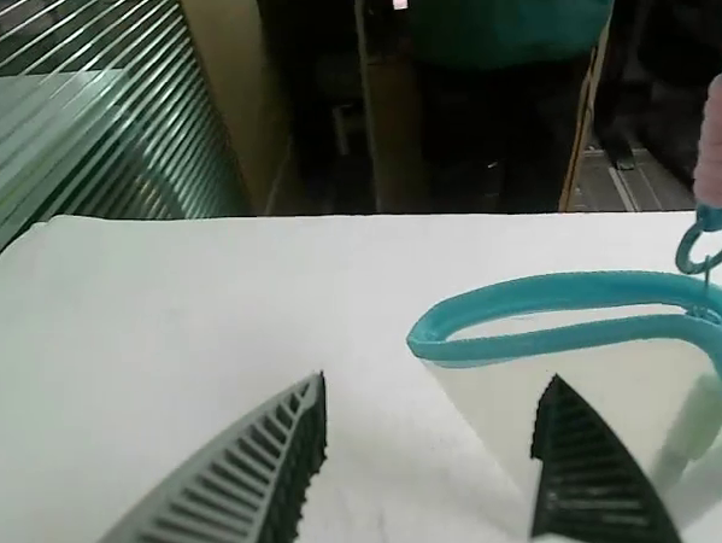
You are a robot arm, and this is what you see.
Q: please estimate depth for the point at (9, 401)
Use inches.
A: 16.0 in.
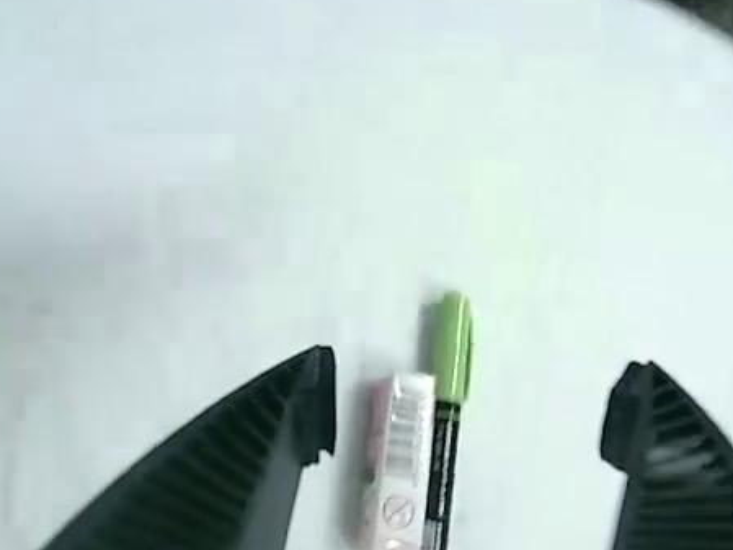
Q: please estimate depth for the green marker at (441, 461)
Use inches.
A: 10.0 in.
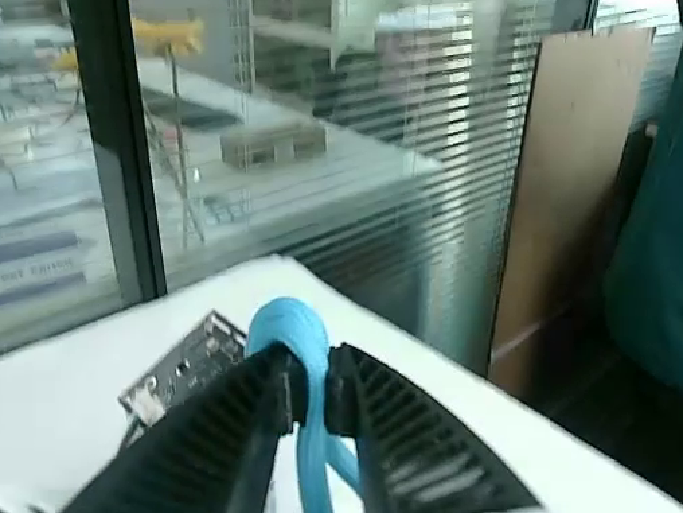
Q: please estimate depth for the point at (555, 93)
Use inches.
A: 41.6 in.
